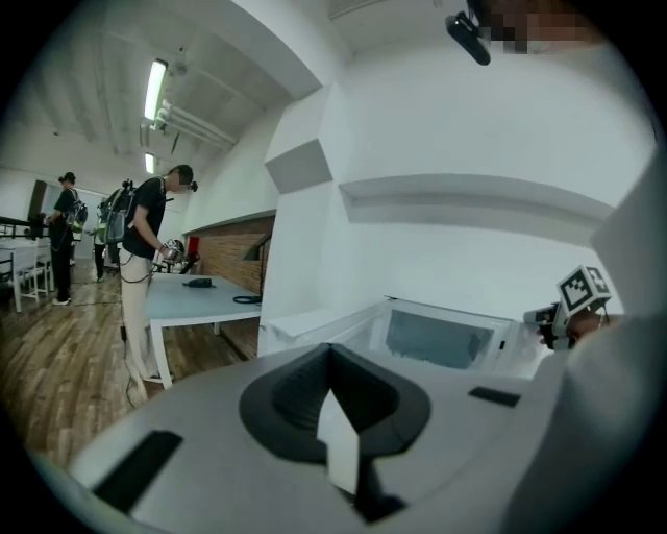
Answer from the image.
What distance is the surface at x=383, y=263 from the camera at (centimetres)? Round it. Just the number.
=> 72
Please tell me the depth of the surface at x=210, y=361 as seen from the camera. I need it in centimetres. Round it. Just the number.
=> 124
distance from camera to the door at pixel x=438, y=338 (centimetres)? Round it. Just the number.
=> 39
By how much does the camera's distance to the surface at x=233, y=360 exceed its distance to the surface at x=315, y=144 (centimetres)? Round it. Just the number.
=> 79
